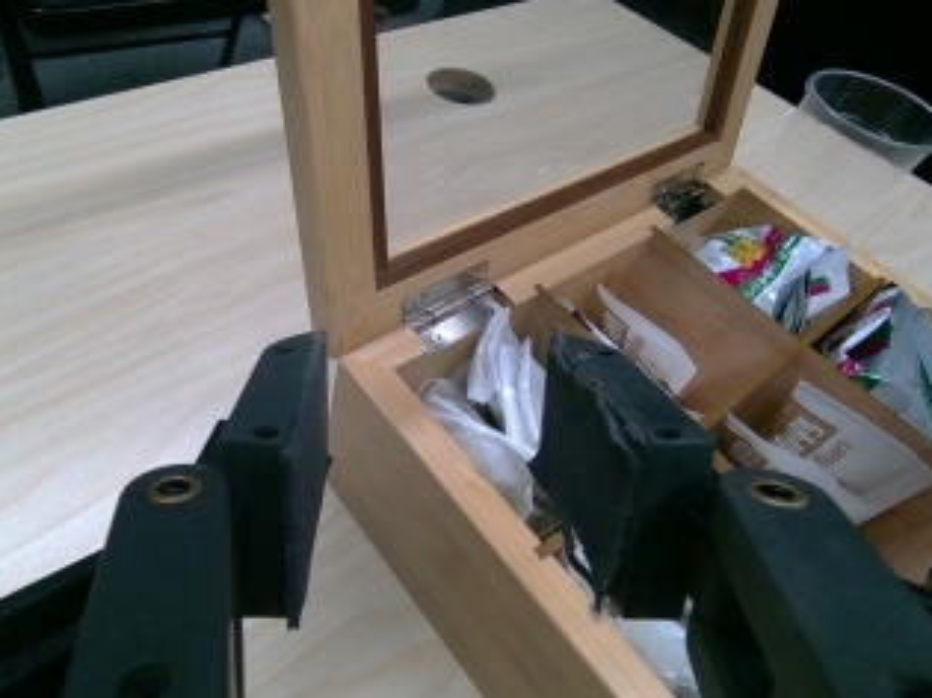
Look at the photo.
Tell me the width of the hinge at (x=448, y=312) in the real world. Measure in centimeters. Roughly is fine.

2 cm

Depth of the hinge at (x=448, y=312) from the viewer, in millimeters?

216 mm

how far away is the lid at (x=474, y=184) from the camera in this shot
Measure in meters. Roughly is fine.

0.21 m

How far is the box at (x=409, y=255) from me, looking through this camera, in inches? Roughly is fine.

8 in

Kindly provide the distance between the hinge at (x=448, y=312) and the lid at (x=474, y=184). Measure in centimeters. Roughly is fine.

4 cm

